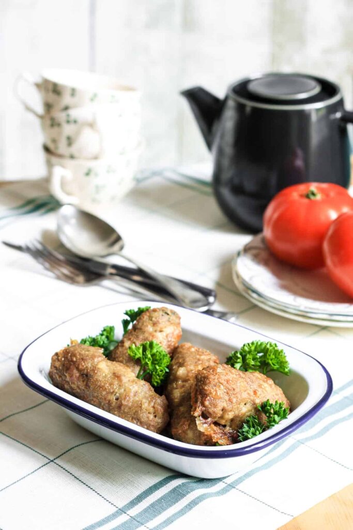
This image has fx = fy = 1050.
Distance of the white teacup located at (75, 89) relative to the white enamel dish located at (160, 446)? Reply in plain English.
Best guess: 15.1 inches.
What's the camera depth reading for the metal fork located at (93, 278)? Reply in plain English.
Looks like 31.5 inches.
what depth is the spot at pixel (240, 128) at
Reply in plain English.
Somewhere near 33.7 inches.
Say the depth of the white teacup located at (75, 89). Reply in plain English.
Its depth is about 34.0 inches.
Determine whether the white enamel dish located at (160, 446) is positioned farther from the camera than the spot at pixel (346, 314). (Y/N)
N
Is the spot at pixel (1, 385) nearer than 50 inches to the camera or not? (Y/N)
Y
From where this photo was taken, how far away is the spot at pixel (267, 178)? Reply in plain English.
The spot at pixel (267, 178) sits about 33.7 inches away.
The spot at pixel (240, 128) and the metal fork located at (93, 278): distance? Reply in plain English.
roughly 6.9 inches
